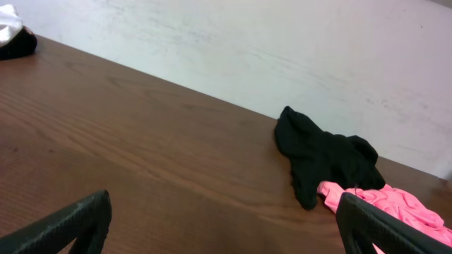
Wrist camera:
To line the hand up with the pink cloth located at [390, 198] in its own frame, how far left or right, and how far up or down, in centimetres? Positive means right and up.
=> (29.5, -21.5)
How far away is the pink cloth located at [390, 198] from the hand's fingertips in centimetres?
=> 43.9
